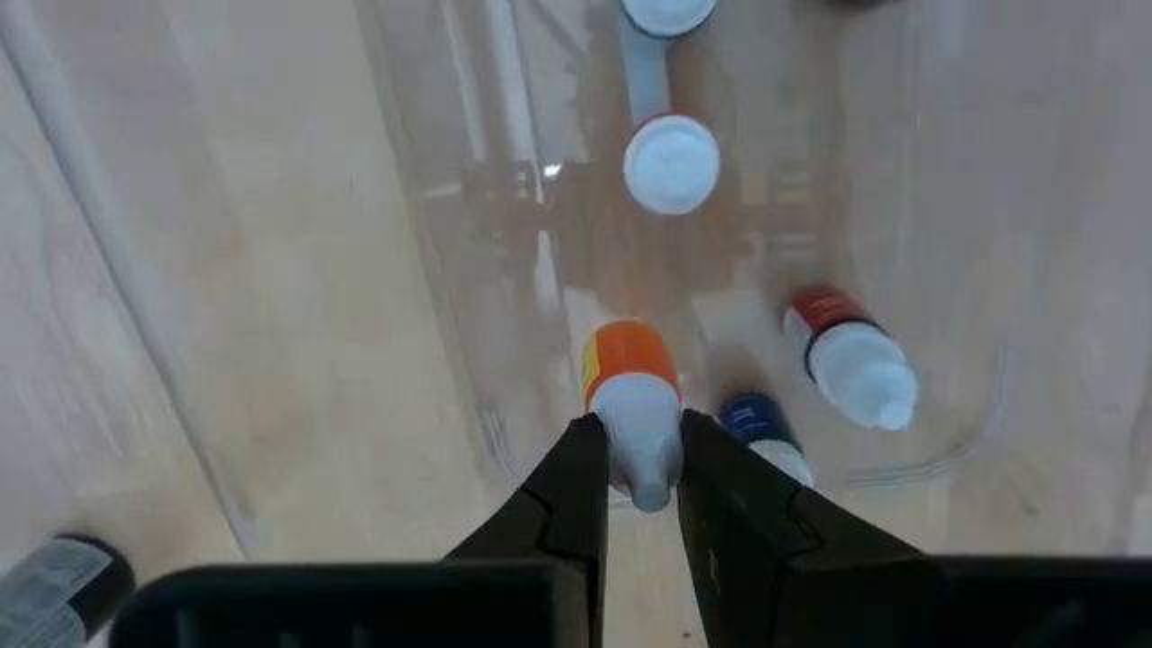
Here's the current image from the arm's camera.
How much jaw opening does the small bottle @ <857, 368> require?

Around 0.7 inches across.

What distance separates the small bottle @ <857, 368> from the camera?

Its depth is about 4.6 inches.

